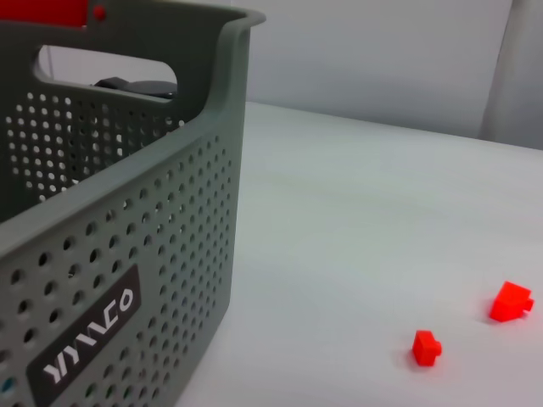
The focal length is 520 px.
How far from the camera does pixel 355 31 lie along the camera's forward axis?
76.1cm

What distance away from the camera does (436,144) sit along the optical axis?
2.317ft

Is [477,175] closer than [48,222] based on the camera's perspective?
No

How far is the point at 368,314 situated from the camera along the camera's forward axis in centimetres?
36.5

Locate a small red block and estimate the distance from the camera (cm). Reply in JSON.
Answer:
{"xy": [427, 348], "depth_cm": 31.6}

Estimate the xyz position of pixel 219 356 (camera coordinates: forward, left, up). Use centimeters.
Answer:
(31.8, 2.8, -9.2)

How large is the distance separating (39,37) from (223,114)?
0.197 metres

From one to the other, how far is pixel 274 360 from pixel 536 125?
62.2 centimetres

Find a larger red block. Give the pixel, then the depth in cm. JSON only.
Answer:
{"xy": [511, 303], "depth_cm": 36.4}

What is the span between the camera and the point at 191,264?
0.249 meters

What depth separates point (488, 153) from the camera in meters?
0.684

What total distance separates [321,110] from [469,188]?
0.311 m

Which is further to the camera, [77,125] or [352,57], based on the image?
[352,57]

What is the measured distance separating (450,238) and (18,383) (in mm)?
401

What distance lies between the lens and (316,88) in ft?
2.653

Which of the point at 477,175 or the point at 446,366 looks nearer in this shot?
the point at 446,366

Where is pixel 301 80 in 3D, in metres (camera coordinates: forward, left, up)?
(0.810, -0.056, 0.197)

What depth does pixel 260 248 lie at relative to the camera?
1.422 ft

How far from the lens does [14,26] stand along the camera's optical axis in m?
0.356
